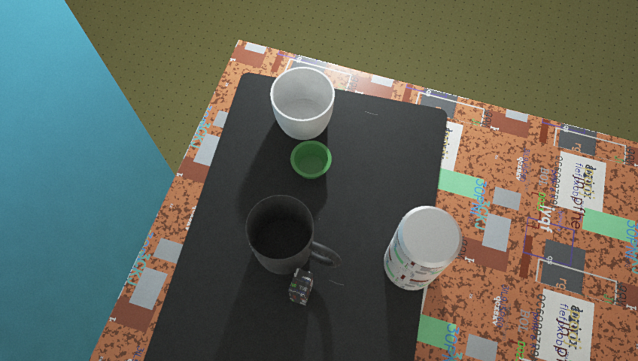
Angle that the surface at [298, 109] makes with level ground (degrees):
0
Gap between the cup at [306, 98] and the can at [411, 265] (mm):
174
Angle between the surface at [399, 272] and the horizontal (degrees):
90
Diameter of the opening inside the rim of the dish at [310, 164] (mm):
45
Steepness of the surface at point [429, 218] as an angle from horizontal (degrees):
0
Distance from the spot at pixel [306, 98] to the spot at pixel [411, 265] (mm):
307
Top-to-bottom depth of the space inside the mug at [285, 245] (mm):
76
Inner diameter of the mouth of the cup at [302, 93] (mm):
78
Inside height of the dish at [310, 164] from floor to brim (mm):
20
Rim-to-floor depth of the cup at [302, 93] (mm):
63
